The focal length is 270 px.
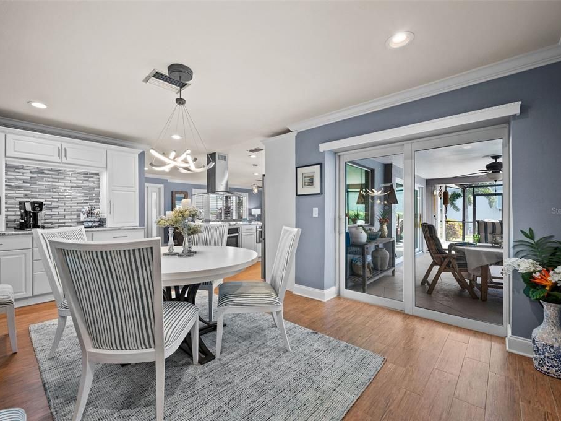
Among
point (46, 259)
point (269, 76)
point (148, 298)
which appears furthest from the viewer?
point (269, 76)

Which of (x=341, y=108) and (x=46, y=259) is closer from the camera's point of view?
(x=46, y=259)

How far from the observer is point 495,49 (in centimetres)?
209

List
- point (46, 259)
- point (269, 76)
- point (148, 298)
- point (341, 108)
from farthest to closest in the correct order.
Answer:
1. point (341, 108)
2. point (269, 76)
3. point (46, 259)
4. point (148, 298)

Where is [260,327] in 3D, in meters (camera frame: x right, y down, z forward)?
(-0.20, 1.12, 2.58)

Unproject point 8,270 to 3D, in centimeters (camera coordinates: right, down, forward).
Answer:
(-318, 71, 302)

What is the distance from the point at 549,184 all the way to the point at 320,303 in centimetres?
239

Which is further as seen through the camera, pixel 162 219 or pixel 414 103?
pixel 414 103

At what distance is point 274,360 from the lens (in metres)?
2.01

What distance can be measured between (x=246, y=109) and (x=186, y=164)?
977 mm

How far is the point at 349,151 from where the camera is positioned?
3529 millimetres

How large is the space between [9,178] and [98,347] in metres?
3.59

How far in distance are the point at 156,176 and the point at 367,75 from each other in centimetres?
802

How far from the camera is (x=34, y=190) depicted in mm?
3681

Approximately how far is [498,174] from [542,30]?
1138mm

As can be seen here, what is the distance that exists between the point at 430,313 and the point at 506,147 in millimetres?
1723

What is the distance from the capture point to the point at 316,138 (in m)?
3.60

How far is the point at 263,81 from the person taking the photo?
98.7 inches

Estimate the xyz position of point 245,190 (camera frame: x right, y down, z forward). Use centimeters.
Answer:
(-162, -88, 1213)

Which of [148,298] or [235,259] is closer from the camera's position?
[148,298]

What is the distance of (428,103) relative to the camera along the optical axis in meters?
2.72

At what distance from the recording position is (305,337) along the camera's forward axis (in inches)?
94.0

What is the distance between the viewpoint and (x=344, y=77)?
2465mm
